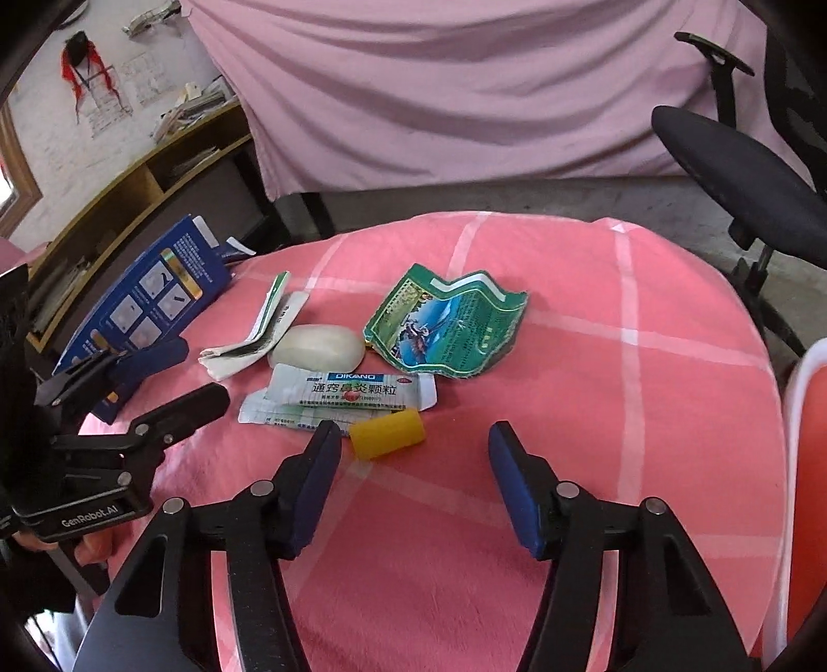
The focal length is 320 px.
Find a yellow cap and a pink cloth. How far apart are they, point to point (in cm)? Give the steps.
Yellow cap: pixel (386, 434), depth ≈ 12.2 cm
Pink cloth: pixel (595, 362), depth ≈ 12.9 cm
Gap in the image plane ≈ 9.8 cm
Depth gap = 12.9 - 12.2 = 0.7 cm
Total distance = √(gap in the image plane² + depth gap²) = √(9.8² + 0.7²) = 9.8 cm
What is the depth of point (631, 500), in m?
0.08
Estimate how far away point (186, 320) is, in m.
0.23
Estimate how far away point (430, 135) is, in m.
0.75
